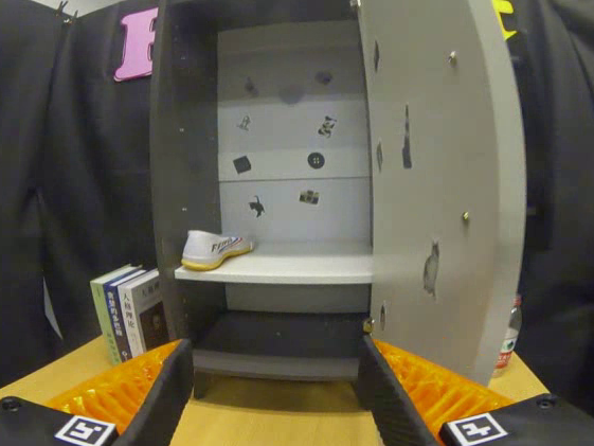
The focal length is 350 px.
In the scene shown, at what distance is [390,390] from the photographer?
107 mm

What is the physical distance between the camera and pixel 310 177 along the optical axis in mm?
757

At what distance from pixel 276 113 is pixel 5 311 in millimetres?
1006

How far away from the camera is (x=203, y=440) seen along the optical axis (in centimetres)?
45.2

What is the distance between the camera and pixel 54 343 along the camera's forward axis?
0.881 m

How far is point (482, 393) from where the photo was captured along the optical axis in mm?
92

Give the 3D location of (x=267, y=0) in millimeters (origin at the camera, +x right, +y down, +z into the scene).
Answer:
(-53, -492, 539)

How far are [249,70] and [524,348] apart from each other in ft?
4.161

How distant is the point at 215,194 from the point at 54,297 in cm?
72.8

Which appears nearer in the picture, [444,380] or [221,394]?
[444,380]

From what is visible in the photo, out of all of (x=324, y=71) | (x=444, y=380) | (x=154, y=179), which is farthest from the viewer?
(x=324, y=71)

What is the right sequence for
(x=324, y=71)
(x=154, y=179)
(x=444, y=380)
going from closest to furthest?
(x=444, y=380) → (x=154, y=179) → (x=324, y=71)

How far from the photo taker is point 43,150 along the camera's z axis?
0.856 metres

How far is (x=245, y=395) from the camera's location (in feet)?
1.918

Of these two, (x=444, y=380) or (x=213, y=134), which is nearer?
(x=444, y=380)

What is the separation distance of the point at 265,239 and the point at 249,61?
488 mm

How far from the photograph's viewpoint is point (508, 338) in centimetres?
59.6

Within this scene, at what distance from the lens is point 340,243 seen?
715 millimetres

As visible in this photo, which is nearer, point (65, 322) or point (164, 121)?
point (164, 121)

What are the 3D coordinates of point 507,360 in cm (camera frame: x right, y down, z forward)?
(46.6, 35.2, 60.6)

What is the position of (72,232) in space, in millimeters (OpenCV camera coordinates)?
(-684, 41, 903)

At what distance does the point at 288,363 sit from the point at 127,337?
1.126 feet

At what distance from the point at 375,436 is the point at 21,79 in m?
1.361
